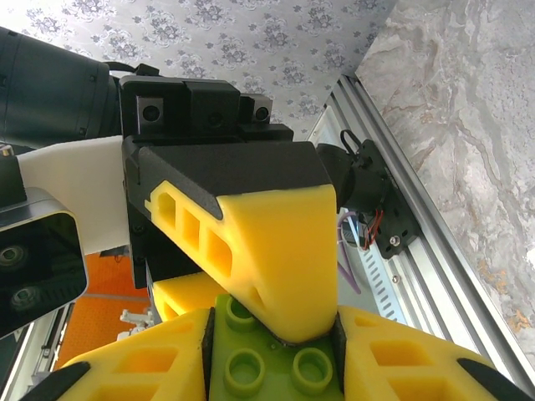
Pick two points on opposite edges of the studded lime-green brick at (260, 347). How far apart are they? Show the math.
True size ≈ 2.9 cm
Opposite edges: (213, 347), (330, 347)
Size in pixels = 330 − 213 = 117 px
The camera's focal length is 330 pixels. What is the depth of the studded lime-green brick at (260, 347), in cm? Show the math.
Distance = focal length × true size ÷ size in pixels = 330 × 2.9 ÷ 117 = 8.2 cm
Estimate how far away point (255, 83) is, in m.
0.672
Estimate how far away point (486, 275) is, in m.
0.323
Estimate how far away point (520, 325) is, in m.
0.286
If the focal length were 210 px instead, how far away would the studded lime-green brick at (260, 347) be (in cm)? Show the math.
Distance = focal length × true size ÷ size in pixels = 210 × 2.9 ÷ 117 = 5.2 cm
